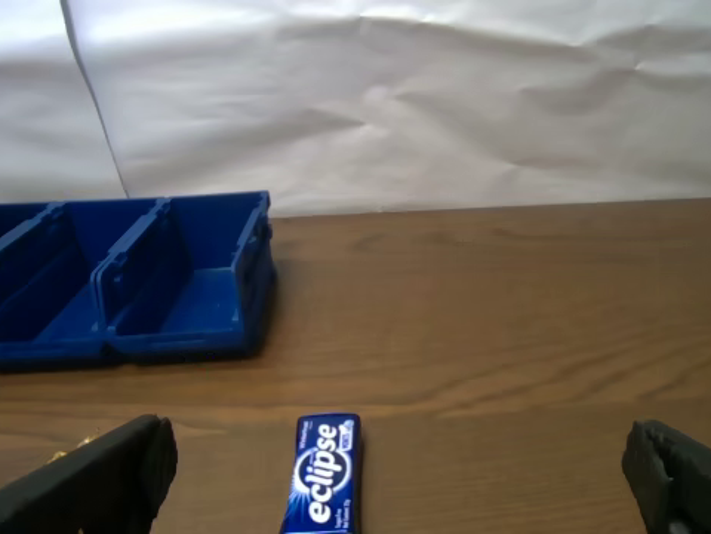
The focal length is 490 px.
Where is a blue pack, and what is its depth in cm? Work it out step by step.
Pixel: (323, 506)
Endpoints: (292, 473), (359, 475)
Size in the image = sqrt((359 - 292)^2 + (475 - 473)^2) = 67 px
Real size: about 3.6 cm
Depth = focal length * real size / size in the image = 490 * 3.6 / 67 = 26.3 cm
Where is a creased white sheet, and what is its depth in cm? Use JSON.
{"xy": [19, 146], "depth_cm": 54.5}
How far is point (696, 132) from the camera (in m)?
0.608
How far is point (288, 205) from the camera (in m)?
0.613
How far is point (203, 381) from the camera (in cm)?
36.1
